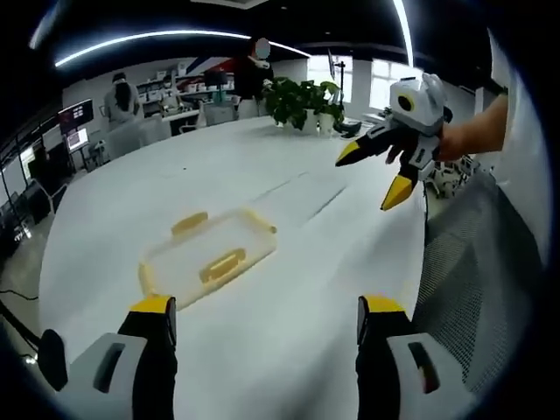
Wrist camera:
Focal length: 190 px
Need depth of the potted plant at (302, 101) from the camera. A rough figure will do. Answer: Roughly 0.68 meters
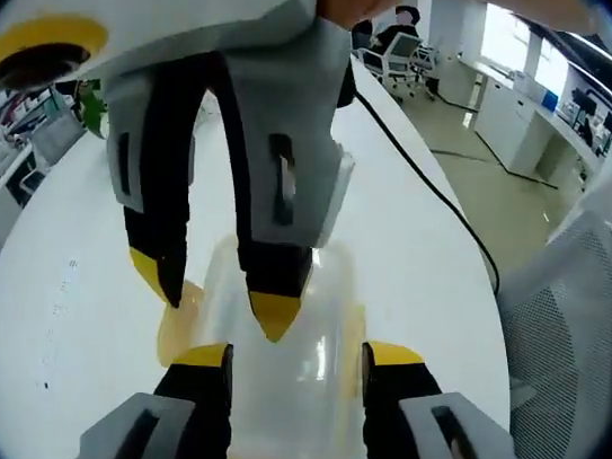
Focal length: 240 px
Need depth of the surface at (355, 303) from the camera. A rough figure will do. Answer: Roughly 0.23 meters
